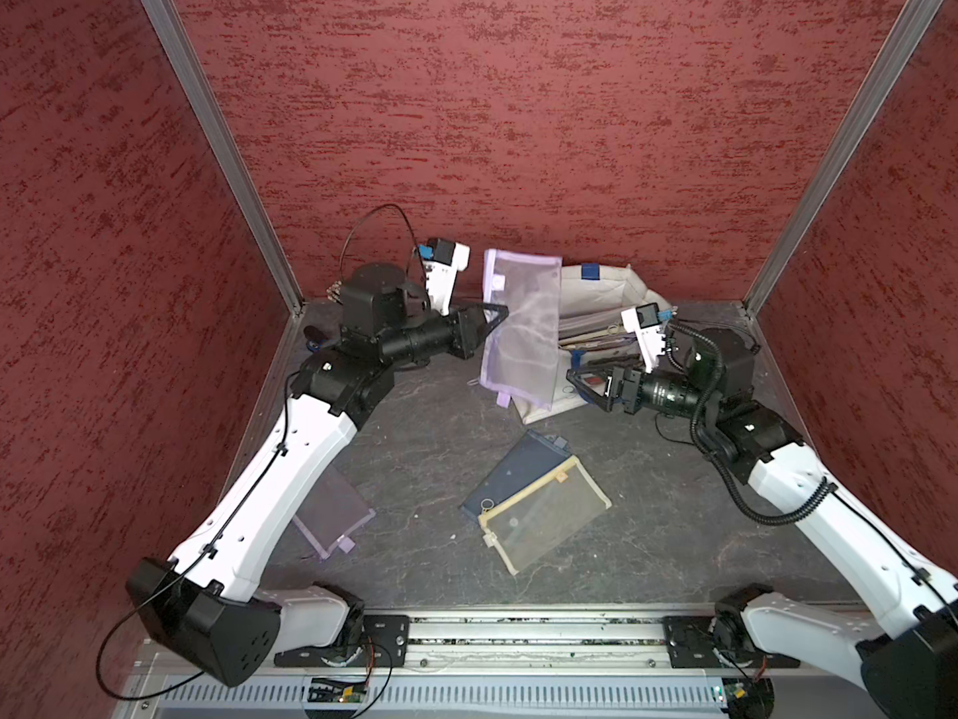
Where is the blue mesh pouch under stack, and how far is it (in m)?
(534, 454), 0.961 m
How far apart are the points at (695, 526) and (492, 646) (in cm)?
41.5
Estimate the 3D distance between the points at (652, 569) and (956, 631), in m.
0.48
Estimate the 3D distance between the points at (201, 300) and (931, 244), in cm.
124.2
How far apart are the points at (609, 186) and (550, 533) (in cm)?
70.2
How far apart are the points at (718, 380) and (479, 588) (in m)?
0.54
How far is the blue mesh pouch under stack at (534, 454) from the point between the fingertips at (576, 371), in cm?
31.4
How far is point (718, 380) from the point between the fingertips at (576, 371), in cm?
21.0
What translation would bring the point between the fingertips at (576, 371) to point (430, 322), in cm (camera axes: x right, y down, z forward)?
-19.8, -6.7, -11.6
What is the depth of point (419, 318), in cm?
56.3
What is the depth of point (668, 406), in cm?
62.6
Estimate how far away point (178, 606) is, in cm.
43.4
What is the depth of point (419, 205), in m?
1.04
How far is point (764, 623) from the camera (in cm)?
61.2
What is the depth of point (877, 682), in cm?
44.4
